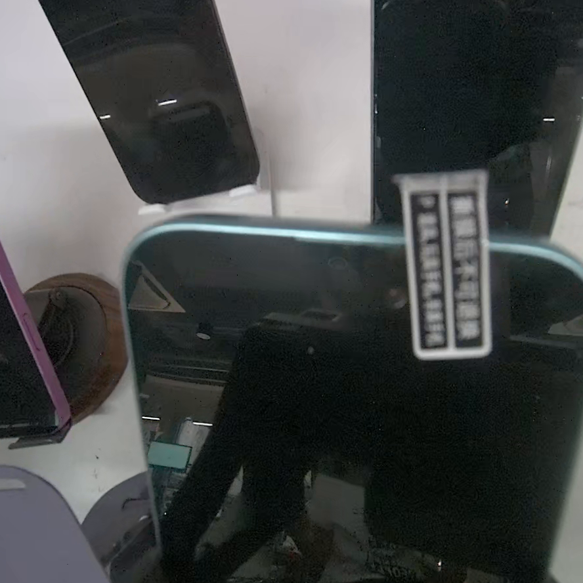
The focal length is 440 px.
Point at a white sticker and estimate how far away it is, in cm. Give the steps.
Location: (452, 266)
Edge pixels: (441, 172), (453, 359)
Apparent span = √((453 − 441)² + (359 − 172)²) = 187 px
True span ≈ 2.4 cm
Depth = focal length × true span / apparent span = 440 × 2.4 / 187 = 5.6 cm
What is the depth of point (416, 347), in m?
0.065
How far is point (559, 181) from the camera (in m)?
0.158
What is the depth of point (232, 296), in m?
0.068
